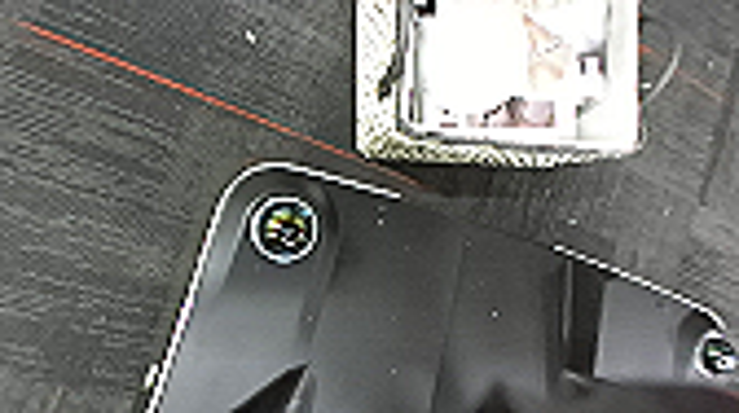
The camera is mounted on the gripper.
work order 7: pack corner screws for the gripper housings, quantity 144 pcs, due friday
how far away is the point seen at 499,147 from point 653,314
27.4 cm
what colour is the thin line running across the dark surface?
it's a reddish orange.
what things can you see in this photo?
there's a black plastic part with round fittings at its corners, a pale box-like container with something in it, and a dark streaky surface with a thin line across it.
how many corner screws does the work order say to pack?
it says to pack 144 pcs.
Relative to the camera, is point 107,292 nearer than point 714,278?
Yes
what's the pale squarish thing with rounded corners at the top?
a box-like container
